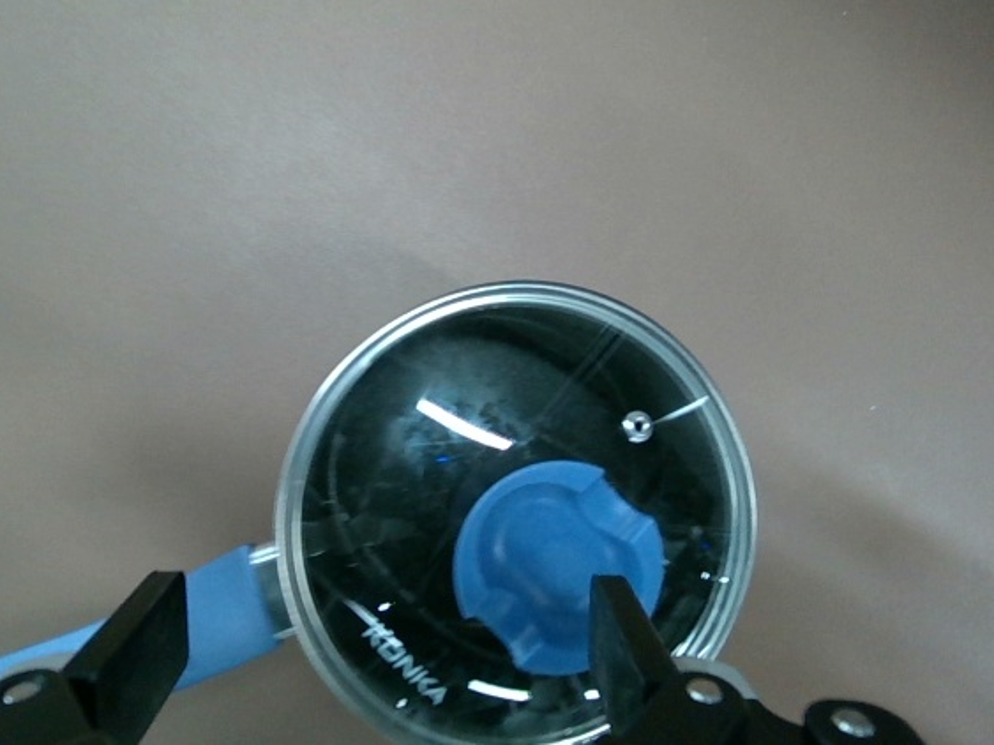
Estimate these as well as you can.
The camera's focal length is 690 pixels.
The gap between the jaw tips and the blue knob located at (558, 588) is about 2.1 inches.
